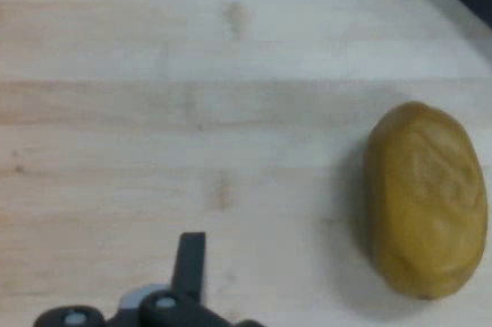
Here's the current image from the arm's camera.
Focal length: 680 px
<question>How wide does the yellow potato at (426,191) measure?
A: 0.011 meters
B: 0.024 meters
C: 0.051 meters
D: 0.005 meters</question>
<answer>C</answer>
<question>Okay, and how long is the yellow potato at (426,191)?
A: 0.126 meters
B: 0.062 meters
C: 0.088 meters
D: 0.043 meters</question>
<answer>C</answer>
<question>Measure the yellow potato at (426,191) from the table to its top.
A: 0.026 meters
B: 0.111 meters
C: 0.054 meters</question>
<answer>C</answer>
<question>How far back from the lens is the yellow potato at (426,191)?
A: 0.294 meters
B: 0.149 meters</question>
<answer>A</answer>
